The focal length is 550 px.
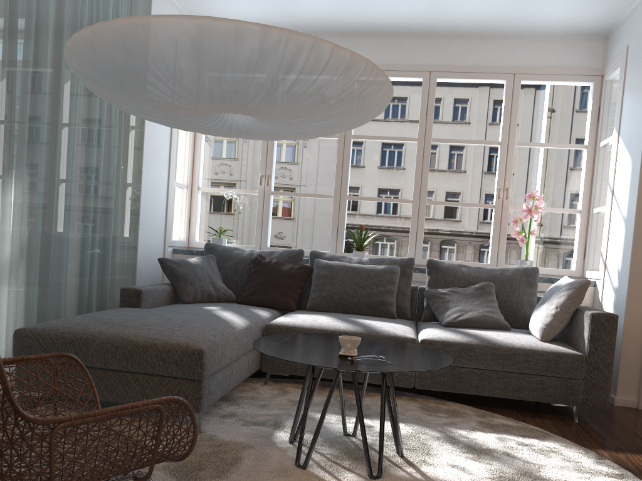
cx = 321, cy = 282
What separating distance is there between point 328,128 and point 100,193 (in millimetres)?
1791

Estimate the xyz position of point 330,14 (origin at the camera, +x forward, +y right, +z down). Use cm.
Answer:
(446, 8, -216)

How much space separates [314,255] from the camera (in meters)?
4.35

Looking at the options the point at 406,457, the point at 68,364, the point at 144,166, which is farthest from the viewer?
the point at 144,166

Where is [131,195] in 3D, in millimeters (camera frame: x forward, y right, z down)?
(4037, -1376, -635)

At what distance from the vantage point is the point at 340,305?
158 inches

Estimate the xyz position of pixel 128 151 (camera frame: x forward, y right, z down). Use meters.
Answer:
(3.93, -1.37, -0.93)

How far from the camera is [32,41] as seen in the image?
2890 millimetres

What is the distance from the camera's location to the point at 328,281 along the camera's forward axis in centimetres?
409

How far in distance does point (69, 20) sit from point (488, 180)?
5616 centimetres

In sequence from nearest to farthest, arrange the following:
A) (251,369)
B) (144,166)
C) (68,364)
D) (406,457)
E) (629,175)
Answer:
(68,364)
(406,457)
(251,369)
(629,175)
(144,166)

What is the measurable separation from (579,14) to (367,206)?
56809 millimetres

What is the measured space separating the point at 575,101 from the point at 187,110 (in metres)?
55.1

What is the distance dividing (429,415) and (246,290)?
173cm

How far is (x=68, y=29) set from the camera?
10.4ft

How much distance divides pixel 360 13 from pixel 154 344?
128 inches

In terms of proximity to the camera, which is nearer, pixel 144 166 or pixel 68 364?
pixel 68 364

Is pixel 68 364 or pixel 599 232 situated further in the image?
pixel 599 232

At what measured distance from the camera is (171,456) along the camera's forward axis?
1.64 meters

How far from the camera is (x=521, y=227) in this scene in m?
54.2

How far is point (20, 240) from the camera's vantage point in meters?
2.92

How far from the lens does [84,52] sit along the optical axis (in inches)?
83.6
